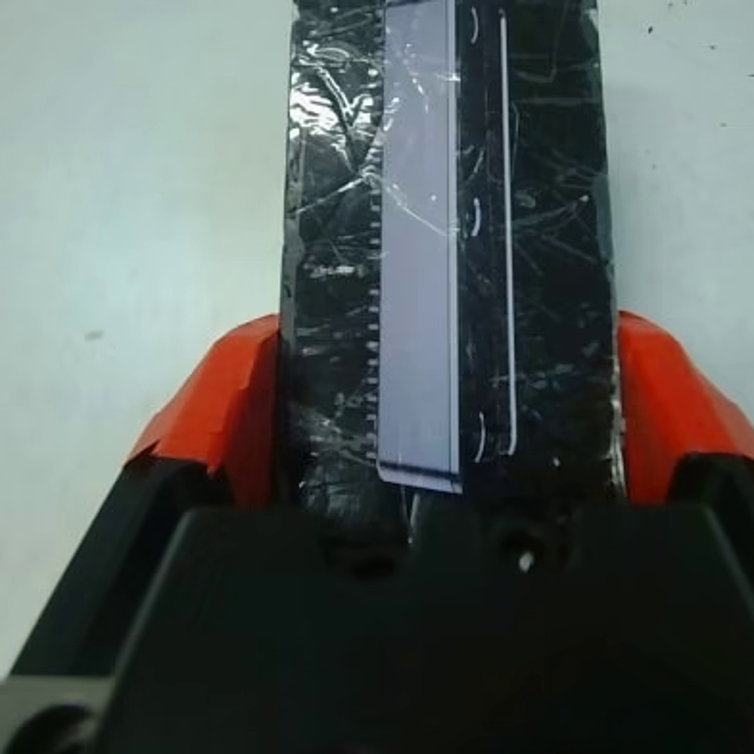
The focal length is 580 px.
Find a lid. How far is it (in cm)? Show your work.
Position in the image: (447, 225)
Endpoints: (284, 235), (608, 224)
Span in the image = √((608 - 284)² + (235 - 224)²) = 324 px
Physical span ≈ 6.0 cm
Depth = focal length · physical span / span in the image = 580 · 6.0 / 324 = 10.7 cm
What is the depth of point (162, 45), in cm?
15.9
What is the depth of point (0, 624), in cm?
10.5
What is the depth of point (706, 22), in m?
0.167
